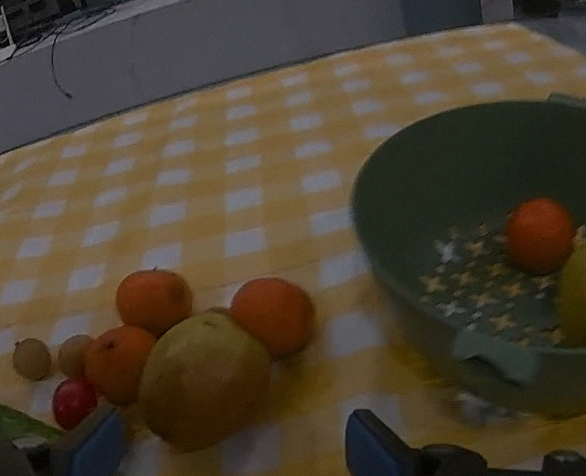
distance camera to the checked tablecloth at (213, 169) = 50 cm.
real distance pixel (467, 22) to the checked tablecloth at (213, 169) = 138 cm.
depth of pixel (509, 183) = 35 cm.
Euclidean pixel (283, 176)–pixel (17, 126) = 163 cm.
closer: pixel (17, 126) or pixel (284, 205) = Pixel (284, 205).
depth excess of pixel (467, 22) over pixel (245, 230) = 117 cm.
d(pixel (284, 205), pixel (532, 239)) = 19 cm.
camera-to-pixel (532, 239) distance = 31 cm.
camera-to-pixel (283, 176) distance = 46 cm.
